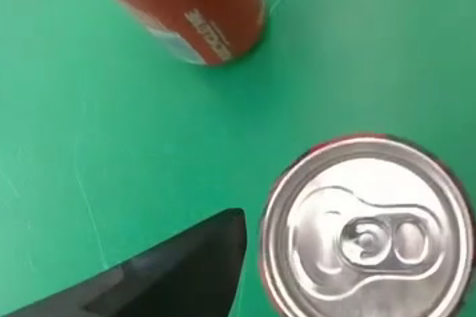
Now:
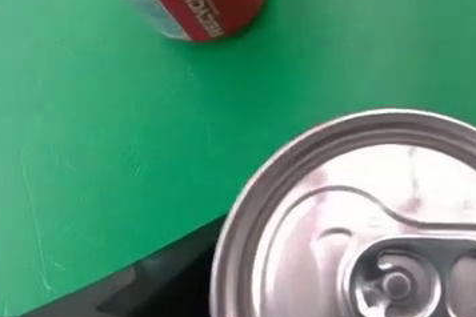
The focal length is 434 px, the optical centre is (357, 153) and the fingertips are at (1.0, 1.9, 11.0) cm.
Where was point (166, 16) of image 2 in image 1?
[188, 49]
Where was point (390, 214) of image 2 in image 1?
[361, 201]
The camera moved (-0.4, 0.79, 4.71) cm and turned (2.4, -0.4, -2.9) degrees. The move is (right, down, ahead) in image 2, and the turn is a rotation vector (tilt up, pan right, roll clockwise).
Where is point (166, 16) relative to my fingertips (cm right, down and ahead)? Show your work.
Match in image 1: (188, 49)
Lens distortion: small
With the camera's turn undone = (188, 49) rotated by (-2.4, 0.4, 2.9) degrees = (198, 60)
Shift in y = 60 - 16 = 44 px
Pixels from centre = 60 - 153 = -93 px
Depth = (focal length · move down - pixels from centre · move ahead) / shift = (434 · 0.79 - (-93) · 4.71) / 44 = (342.86 - (-438.03)) / 44 = 780.89 / 44 = 17.7 cm
Right of the camera = (x - centre x) · depth / focal length = (166 - 357) · 17.7 / 434 = -7.8 cm
Down from the camera = (y - centre y) · depth / focal length = (16 - 153) · 17.7 / 434 = -5.6 cm
From the fingertips = (right, down, depth) - fingertips = (-7.8, -5.6, 17.7) - (1.0, 1.9, 11.0) = (-8.8, -7.5, 6.7) cm
Would closing now pinch that exact spot? no
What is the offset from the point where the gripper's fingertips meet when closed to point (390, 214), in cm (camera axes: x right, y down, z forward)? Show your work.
Match in image 1: (361, 201)
Lens distortion: small
With the camera's turn undone = (361, 201) rotated by (-2.4, 0.4, 2.9) degrees = (361, 220)
Shift in x = 361 - 390 = -29 px
Pixels from centre = 361 - 357 = 4 px
Depth = (focal length · move right - pixels from centre · move ahead) / shift = (434 · (-0.4) - 4 · 4.71) / (-29) = (-173.6 - 18.84) / (-29) = -192.44 / (-29) = 6.6 cm
Right of the camera = (x - centre x) · depth / focal length = (390 - 357) · 6.6 / 434 = 0.5 cm
Down from the camera = (y - centre y) · depth / focal length = (214 - 153) · 6.6 / 434 = 0.9 cm
From the fingertips = (right, down, depth) - fingertips = (0.5, 0.9, 6.6) - (1.0, 1.9, 11.0) = (-0.5, -1.0, -4.4) cm
Would closing now pinch that exact spot? no
